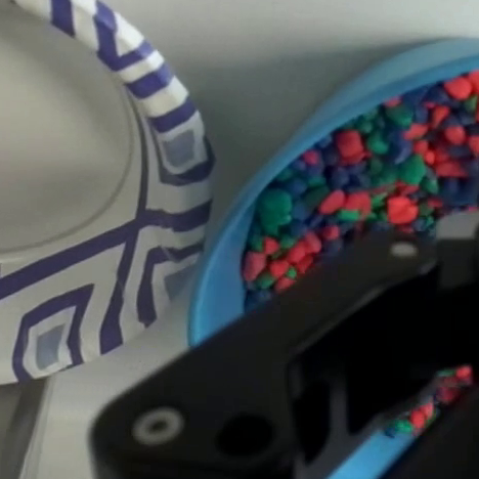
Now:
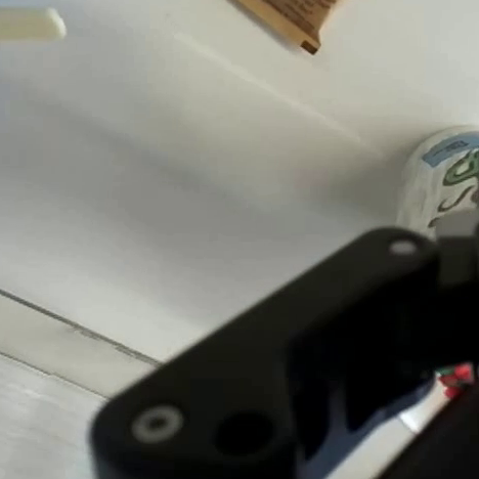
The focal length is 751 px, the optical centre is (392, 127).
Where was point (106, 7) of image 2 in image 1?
out of view
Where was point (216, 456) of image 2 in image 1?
on the gripper
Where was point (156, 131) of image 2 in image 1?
out of view
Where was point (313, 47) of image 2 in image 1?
out of view
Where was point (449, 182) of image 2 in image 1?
out of view
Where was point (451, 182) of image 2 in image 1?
out of view
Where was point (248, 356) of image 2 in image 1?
on the gripper
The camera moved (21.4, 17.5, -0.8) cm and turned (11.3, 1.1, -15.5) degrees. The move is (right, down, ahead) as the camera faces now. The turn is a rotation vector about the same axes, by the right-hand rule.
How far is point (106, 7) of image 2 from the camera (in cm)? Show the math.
In image 1: out of view, so can't triangulate
Depth by eye: about 30.0 cm
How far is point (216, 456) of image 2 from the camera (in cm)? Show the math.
In image 1: it moves with the camera, so can't triangulate
Depth by eye: about 8.4 cm
